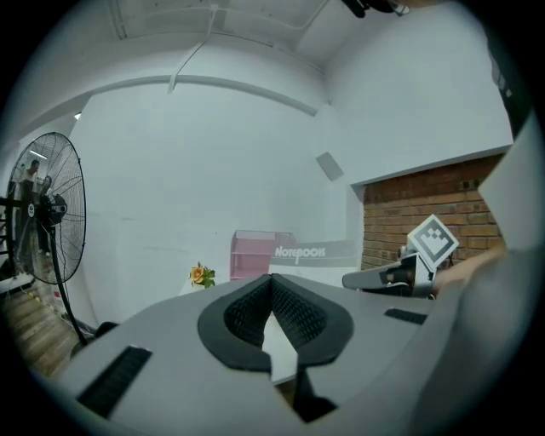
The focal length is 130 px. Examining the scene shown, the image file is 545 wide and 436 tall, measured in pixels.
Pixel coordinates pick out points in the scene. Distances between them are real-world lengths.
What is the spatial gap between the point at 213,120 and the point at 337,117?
3.266 feet

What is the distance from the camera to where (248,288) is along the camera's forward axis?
85 mm

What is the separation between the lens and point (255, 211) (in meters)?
0.733

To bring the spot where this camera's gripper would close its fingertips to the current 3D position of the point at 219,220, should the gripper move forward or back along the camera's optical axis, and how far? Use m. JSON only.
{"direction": "forward", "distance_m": 0.548}

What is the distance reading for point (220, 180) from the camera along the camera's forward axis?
2.208 feet

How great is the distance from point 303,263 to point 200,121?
0.944m

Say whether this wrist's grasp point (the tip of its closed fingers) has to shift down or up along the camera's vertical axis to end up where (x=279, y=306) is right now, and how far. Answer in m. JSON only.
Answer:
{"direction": "down", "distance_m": 0.020}

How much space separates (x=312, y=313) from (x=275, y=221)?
714 millimetres

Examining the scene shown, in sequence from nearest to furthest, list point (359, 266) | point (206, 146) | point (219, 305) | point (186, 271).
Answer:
point (219, 305), point (186, 271), point (206, 146), point (359, 266)

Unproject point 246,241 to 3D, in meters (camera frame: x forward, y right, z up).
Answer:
(0.657, -0.134, -0.136)

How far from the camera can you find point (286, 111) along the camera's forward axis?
875mm

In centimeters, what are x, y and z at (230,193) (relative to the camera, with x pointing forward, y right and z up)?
(68.8, -23.2, 12.2)

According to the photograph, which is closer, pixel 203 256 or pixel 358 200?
pixel 203 256

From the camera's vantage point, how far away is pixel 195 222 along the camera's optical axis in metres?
0.612

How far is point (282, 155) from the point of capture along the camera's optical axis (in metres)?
0.826

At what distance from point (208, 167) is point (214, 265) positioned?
0.540 meters

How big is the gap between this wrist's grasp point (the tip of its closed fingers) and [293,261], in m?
0.193

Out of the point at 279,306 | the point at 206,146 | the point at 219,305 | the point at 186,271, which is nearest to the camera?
the point at 219,305

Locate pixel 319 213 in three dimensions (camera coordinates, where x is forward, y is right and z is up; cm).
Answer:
(90.8, 34.9, 1.7)

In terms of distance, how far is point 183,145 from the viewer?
598 mm

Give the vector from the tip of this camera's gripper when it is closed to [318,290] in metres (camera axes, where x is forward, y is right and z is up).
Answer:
(-0.033, 0.024, 0.002)

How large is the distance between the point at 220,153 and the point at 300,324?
81.3cm

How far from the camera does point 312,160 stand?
92.0 centimetres

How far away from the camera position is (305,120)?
3.076ft

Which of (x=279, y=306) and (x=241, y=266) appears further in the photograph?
(x=241, y=266)

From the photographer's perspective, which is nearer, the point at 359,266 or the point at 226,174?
the point at 226,174

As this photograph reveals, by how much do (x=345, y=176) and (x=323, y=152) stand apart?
24.8cm
